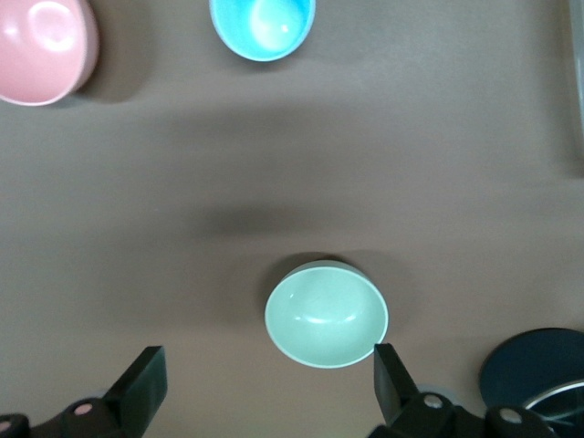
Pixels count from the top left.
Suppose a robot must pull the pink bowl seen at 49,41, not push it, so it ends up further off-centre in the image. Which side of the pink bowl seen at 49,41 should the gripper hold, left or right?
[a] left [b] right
a
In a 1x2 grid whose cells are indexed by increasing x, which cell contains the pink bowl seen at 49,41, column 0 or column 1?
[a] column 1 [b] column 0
b
